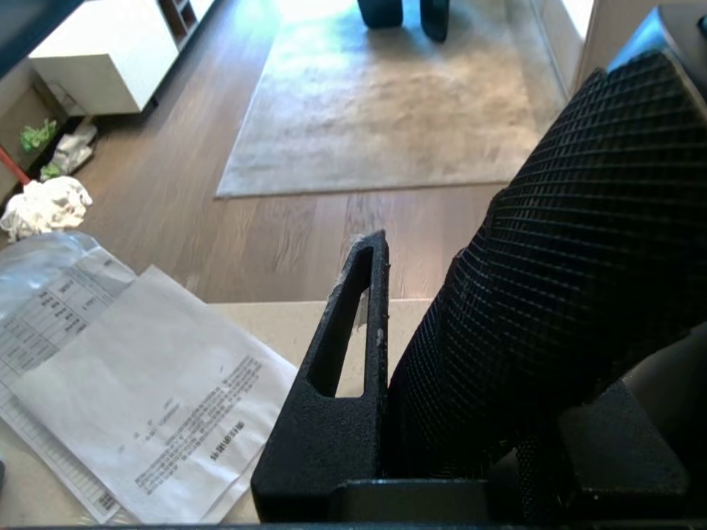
Is point [405, 242] nearer than 0.8 metres to the camera or not?
A: No B: Yes
A: No
Is point [226, 405] nearer than 1 metre to the camera or not?
A: No B: Yes
B: Yes
Is point [225, 159] nearer than 1 metre to the camera or not?
A: No B: Yes
A: No
Is point [12, 43] nearer than 1 metre to the camera or not?
A: Yes B: No
B: No
Is point [236, 135] nearer than 3 metres to the camera or not?
A: Yes B: No
A: Yes
Is point [479, 47] nearer than 5.5 metres to the camera or not?
A: No B: Yes
B: Yes
